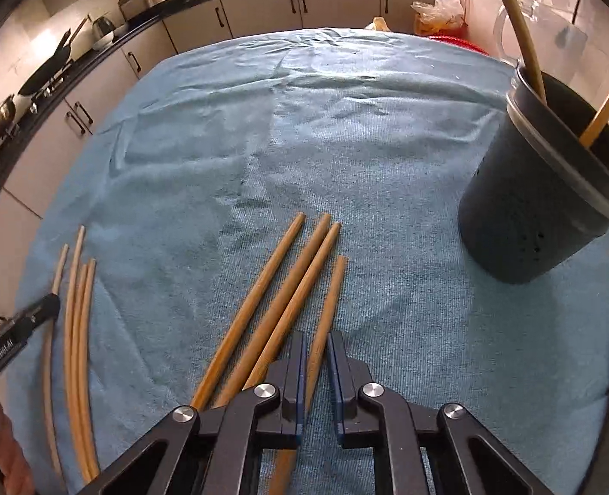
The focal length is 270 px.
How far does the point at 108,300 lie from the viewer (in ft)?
0.491

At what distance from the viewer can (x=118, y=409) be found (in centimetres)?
11.4

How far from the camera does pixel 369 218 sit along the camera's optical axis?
0.498 ft

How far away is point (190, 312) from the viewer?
139mm

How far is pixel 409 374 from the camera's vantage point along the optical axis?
111 millimetres

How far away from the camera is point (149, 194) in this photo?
18.7cm

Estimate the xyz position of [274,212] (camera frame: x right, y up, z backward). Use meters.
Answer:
(-0.019, 0.021, -0.161)

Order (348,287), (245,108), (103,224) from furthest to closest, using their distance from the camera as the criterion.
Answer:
(245,108)
(103,224)
(348,287)

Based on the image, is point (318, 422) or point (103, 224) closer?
point (318, 422)

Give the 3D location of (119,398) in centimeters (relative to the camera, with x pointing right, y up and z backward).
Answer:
(-12.1, -9.4, -11.8)

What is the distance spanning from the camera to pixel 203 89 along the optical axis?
0.837 feet

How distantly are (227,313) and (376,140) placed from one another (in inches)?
6.13

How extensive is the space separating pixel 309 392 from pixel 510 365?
114mm

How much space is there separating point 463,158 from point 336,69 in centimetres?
16.7

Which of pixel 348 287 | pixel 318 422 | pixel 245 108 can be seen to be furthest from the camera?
pixel 245 108

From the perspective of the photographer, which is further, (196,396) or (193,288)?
(193,288)

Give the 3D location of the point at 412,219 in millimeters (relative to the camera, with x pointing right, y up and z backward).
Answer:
(65, 18, -149)

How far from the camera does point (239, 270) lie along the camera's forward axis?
0.147m

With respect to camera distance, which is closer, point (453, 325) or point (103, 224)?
point (453, 325)

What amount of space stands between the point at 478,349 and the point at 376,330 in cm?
5.9

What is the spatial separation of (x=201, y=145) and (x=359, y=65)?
0.627ft

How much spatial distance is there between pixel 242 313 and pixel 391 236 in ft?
0.304

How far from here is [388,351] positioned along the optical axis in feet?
0.388
